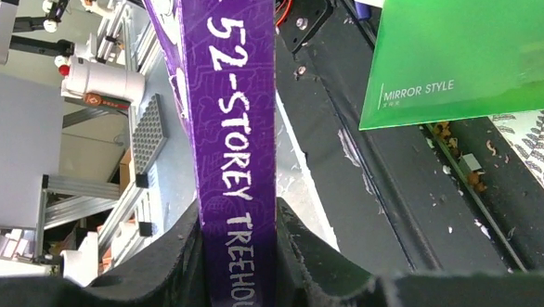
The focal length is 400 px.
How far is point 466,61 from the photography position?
273mm

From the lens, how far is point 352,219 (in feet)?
1.182

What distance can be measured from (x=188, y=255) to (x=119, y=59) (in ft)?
4.048

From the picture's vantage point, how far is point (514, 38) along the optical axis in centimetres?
25.7

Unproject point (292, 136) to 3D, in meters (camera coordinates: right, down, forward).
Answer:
(0.022, -0.018, 0.448)

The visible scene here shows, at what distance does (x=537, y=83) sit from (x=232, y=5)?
8.58 inches

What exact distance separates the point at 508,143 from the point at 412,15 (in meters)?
0.119

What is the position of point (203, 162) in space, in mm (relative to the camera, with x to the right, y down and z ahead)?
(-17, 2, 97)

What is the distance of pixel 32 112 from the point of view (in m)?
2.425

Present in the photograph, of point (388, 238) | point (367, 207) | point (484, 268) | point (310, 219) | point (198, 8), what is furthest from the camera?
point (310, 219)

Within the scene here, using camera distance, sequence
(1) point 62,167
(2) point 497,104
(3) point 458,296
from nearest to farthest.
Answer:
1. (3) point 458,296
2. (2) point 497,104
3. (1) point 62,167

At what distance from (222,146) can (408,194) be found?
0.855ft

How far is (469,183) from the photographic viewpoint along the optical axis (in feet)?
1.000

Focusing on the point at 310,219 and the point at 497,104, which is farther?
the point at 310,219

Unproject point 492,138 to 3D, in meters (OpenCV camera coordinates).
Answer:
(0.159, -0.011, 0.301)

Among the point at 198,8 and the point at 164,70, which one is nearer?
the point at 198,8

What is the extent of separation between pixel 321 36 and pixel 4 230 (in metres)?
2.184

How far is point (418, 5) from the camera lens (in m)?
0.321

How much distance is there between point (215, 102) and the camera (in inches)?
3.59

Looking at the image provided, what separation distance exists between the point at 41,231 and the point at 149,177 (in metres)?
1.710

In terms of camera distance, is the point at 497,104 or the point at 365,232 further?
the point at 365,232

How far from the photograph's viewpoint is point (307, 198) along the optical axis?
0.411 m

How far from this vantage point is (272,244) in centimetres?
10.9
